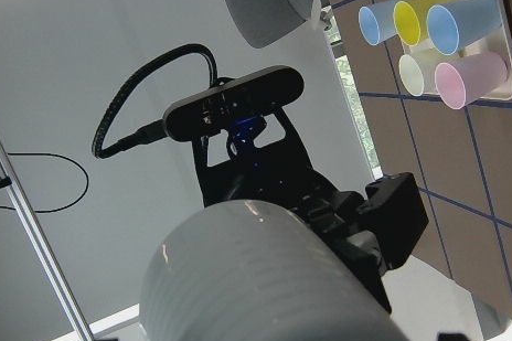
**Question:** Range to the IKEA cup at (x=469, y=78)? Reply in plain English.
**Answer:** 0.759 m.

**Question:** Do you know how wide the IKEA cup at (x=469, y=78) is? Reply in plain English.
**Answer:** Something like 0.067 m.

